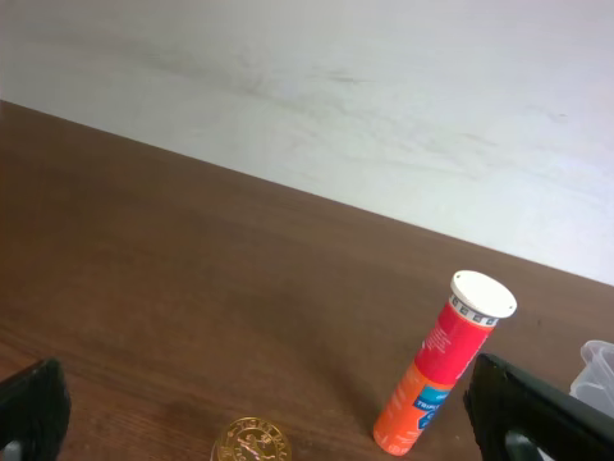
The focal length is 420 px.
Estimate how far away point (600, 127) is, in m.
0.51
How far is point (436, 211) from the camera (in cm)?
60.4
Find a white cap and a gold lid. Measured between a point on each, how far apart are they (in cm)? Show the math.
White cap: at (482, 293), depth ≈ 21.4 cm
Gold lid: at (252, 441), depth ≈ 26.1 cm
Difference across the image ≈ 15.7 cm
Depth difference = 26.1 - 21.4 = 4.7 cm
Distance = √(difference across the image² + depth difference²) = √(15.7² + 4.7²) = 16.4 cm
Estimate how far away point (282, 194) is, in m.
0.60
